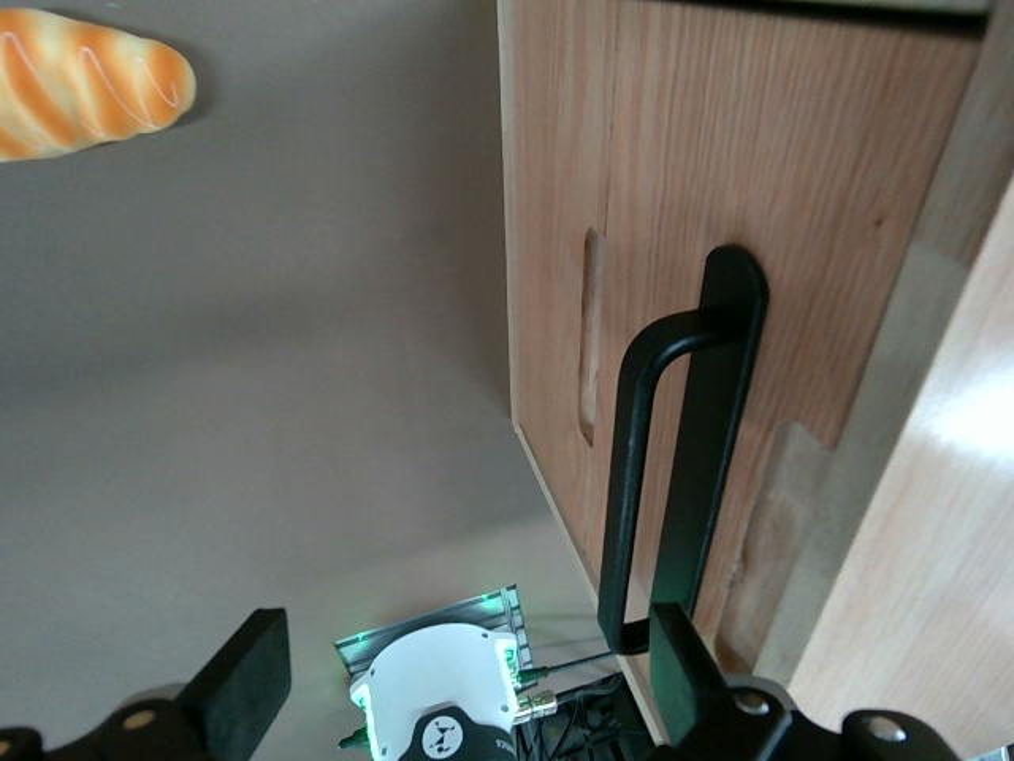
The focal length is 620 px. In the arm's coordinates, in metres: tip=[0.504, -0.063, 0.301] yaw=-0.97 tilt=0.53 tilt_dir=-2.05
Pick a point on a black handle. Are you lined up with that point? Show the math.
Black handle: at (683, 460)
Going straight down, the gripper lands at: (365, 210)
Offset right in the image ≈ 0.091 m
Offset up in the image ≈ -0.016 m
Image right, in the arm's axes = (cos(yaw), sin(yaw)) = (cos(-0.97), sin(-0.97)) = (0.565, -0.825)
Image up, in the arm's axes = (-sin(yaw), cos(yaw)) = (0.825, 0.565)
Move = offset right · image right + offset up · image up = 0.091 · (0.565, -0.825) + (-0.016) · (0.825, 0.565) = (0.038, -0.084) m
Goal = tip + move = (0.504, -0.063) + (0.038, -0.084) = (0.542, -0.147) m
Length of the move = √(0.038² + (-0.084)²) = 0.092 m
Lined up (within 0.02 m)? 0.092 ≥ 0.02, so no
